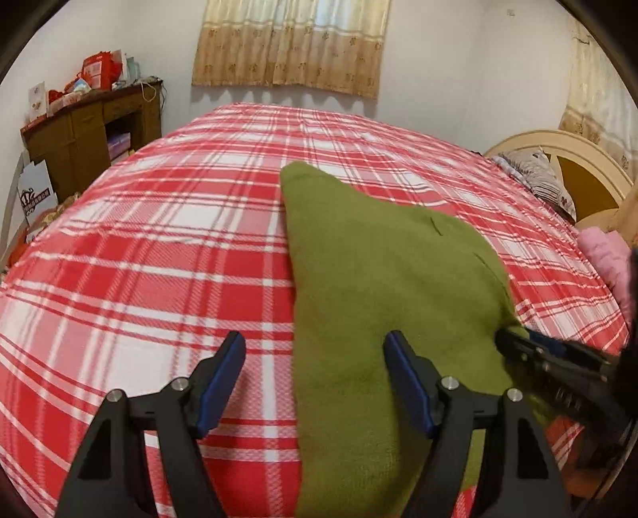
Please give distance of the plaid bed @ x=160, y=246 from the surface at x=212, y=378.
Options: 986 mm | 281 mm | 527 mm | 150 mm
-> 150 mm
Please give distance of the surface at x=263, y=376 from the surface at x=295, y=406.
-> 24 mm
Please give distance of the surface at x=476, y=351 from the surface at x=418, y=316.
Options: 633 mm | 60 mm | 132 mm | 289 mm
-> 60 mm
